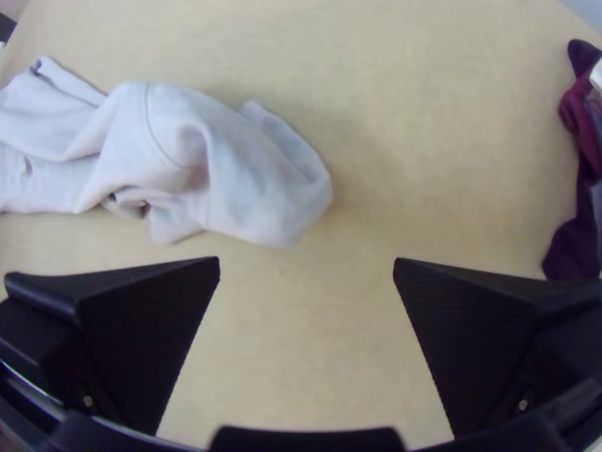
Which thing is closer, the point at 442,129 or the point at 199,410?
the point at 442,129

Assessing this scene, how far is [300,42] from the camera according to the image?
0.618 ft

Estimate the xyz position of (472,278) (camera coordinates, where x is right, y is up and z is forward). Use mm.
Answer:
(44, -15, 65)

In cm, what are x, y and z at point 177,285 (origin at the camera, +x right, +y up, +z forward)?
(-3.7, -1.8, 8.0)

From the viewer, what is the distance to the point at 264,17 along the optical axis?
19.1 centimetres

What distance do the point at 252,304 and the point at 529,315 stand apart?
0.179 m

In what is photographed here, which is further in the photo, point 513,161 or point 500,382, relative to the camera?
point 513,161

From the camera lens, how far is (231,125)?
0.437 ft

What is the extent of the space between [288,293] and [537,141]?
23.1 centimetres

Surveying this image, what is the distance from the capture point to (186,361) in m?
0.207

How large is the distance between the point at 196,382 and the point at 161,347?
0.177 meters

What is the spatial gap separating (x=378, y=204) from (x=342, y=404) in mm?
157

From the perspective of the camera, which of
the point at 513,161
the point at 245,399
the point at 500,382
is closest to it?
the point at 500,382

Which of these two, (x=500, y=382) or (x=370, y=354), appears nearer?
(x=500, y=382)

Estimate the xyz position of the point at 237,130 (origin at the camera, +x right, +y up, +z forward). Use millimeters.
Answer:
(-32, 46, 133)

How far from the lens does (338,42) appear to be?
0.185m

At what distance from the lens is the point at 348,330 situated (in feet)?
0.626

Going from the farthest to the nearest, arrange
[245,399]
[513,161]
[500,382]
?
[245,399]
[513,161]
[500,382]

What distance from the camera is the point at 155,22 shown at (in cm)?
20.4

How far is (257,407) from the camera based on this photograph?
202 millimetres

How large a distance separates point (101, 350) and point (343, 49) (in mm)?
223

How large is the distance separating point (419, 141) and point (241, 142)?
0.400 ft

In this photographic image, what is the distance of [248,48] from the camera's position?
0.193m
